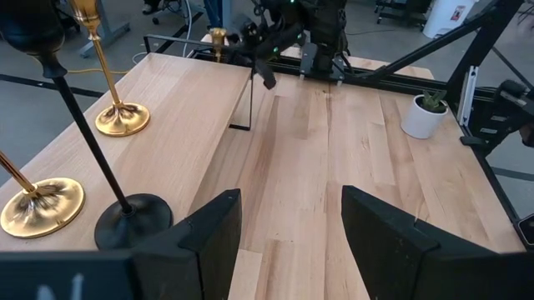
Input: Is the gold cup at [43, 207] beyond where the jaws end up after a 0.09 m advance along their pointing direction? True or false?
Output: True.
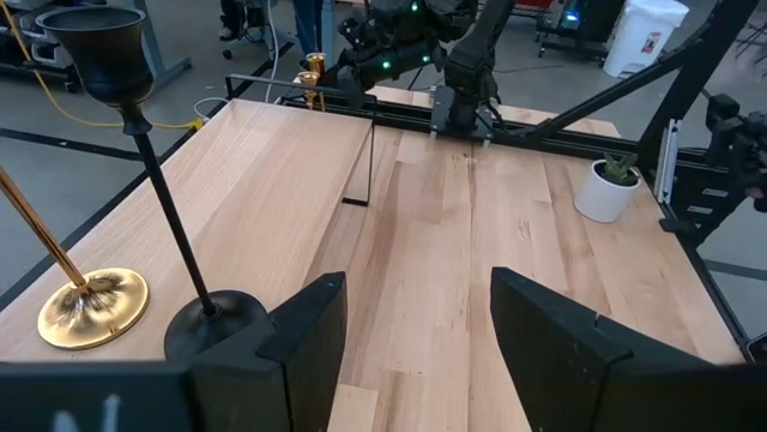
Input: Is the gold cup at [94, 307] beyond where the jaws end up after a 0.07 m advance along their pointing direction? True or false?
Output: True.
